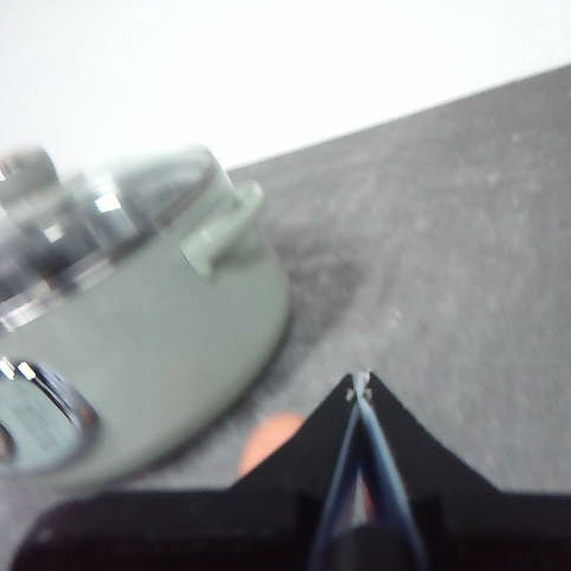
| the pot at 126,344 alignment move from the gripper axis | 13.0 centimetres left and 6.8 centimetres down. |
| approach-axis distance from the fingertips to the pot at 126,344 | 15.3 centimetres. |
